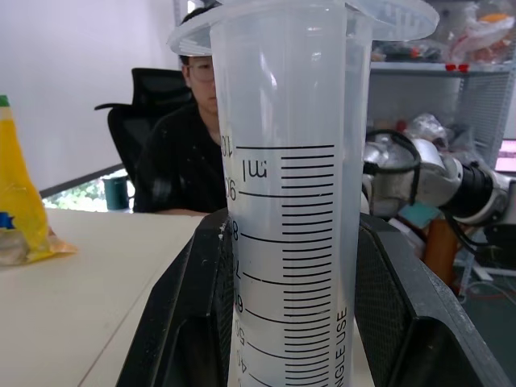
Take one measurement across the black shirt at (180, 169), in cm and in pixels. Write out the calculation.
Actual span ≈ 28.5 cm
Opposite edges: (180, 109), (180, 208)
Span in the image = 208 - 109 = 99 px
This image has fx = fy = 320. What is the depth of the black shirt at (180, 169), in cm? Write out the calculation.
Distance = focal length · actual span / span in the image = 320 · 28.5 / 99 = 92.1 cm
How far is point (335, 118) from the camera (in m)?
0.07
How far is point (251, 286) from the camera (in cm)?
8.4
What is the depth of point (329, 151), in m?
0.07
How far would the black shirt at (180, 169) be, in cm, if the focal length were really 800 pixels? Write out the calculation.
Distance = focal length · actual span / span in the image = 800 · 28.5 / 99 = 230.3 cm
